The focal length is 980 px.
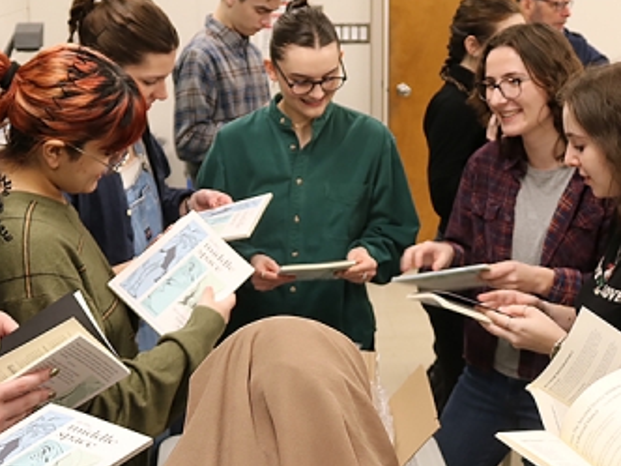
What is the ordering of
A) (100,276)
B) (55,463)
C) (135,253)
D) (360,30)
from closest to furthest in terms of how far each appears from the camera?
1. (55,463)
2. (100,276)
3. (135,253)
4. (360,30)

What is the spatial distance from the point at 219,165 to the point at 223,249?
0.57 meters

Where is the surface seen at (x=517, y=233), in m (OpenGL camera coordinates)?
(0.54, 0.00, -2.60)

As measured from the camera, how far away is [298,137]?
9.23 ft

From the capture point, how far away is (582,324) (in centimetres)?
202

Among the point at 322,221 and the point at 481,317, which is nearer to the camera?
the point at 481,317

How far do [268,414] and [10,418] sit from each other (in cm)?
59

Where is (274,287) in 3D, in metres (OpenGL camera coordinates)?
(-0.10, -0.15, -2.68)

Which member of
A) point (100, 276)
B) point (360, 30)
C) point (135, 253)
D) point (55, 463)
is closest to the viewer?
point (55, 463)

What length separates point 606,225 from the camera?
247cm

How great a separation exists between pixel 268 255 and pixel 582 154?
3.11 feet

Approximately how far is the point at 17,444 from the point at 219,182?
141 cm

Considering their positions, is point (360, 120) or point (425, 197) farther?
point (425, 197)

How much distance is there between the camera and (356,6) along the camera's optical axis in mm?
6149

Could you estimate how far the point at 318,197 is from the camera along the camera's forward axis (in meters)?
2.77

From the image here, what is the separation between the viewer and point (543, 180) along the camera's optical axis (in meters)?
2.58

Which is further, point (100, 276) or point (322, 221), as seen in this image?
point (322, 221)

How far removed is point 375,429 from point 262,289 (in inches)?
51.0

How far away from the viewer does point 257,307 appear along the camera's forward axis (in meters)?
2.76

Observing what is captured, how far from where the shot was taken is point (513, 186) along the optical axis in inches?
103

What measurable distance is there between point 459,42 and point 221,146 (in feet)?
4.55

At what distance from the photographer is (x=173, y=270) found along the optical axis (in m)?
2.23

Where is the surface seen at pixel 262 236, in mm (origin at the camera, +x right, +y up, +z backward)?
(-136, -10, -2787)
